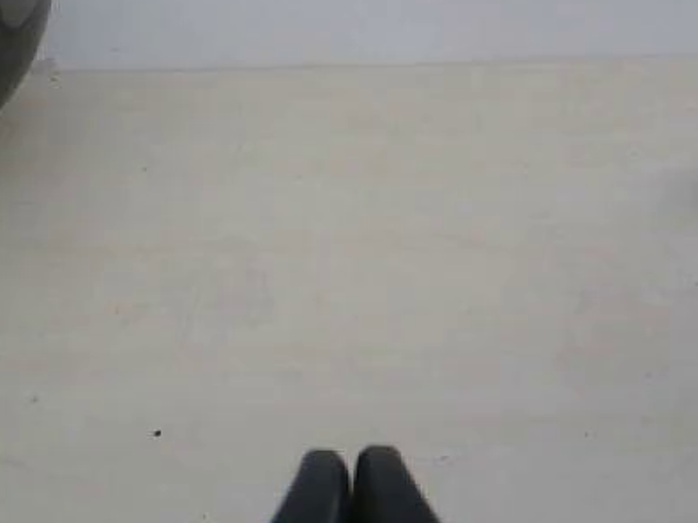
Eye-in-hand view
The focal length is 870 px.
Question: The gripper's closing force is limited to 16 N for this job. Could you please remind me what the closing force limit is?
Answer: The closing force limit for this job is 16 N.

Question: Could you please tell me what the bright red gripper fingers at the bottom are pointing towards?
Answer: The gripper fingers are dark, not red.

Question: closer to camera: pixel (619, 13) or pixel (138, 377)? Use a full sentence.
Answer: Comparing pixel (619, 13) with pixel (138, 377), the nearer to the camera is pixel (138, 377).

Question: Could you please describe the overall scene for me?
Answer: A pale, mostly bare surface with a few small dark specks fills most of the view, with a whitish strip along the top. Two dark gripper fingertips show at the bottom edge. Part of a rounded grey object is cut off at the upper left corner.

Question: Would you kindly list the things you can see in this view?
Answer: Pale surface, gripper fingertips, partial grey rounded object, whitish strip.

